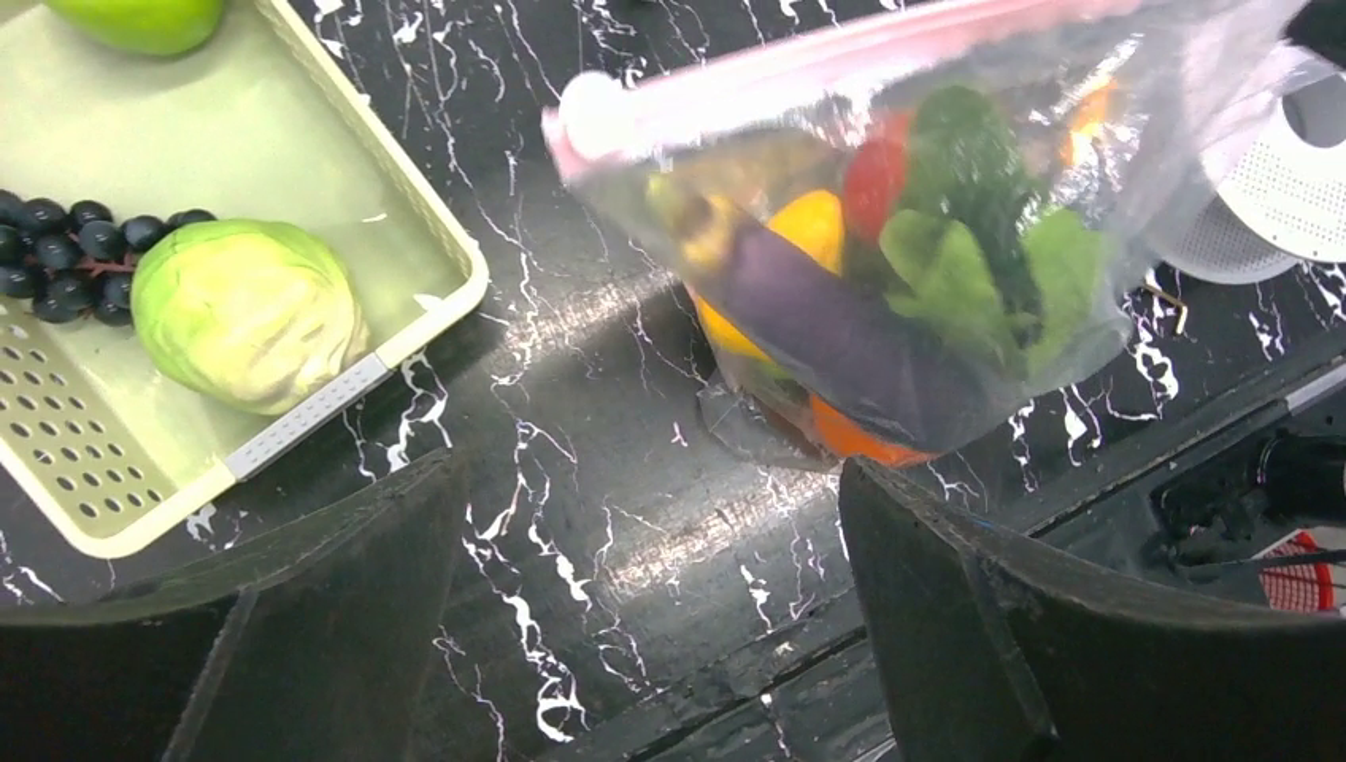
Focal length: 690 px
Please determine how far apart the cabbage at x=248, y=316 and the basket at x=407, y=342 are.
0.063 m
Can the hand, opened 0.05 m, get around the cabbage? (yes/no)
no
